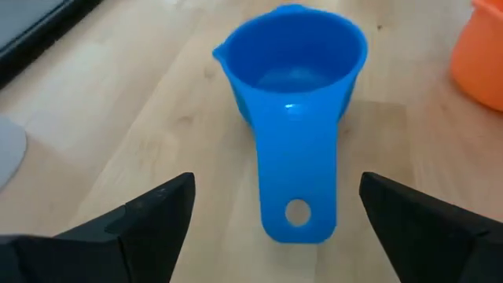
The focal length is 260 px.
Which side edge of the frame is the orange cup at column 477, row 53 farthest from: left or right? Left
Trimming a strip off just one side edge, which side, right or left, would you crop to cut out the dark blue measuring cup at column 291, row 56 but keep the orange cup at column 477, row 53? Left
